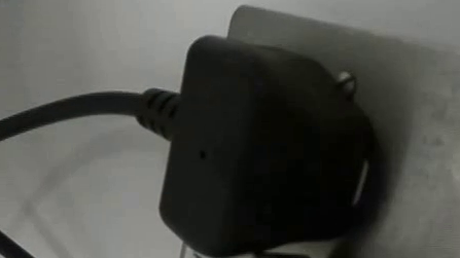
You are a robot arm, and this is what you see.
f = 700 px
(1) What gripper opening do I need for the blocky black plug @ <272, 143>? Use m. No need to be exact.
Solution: 0.05 metres.
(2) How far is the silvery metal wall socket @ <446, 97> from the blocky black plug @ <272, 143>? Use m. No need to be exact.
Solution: 0.03 metres.
